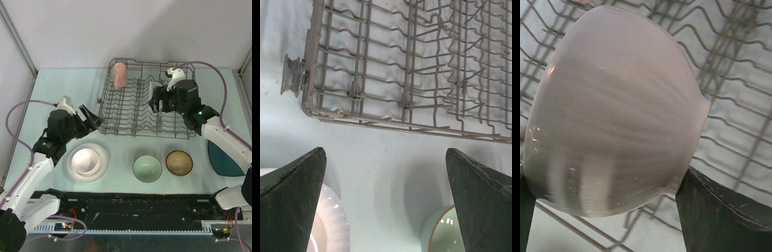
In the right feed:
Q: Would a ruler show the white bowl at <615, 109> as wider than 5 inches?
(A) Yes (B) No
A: B
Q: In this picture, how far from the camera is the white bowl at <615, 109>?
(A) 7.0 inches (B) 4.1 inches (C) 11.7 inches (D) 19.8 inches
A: B
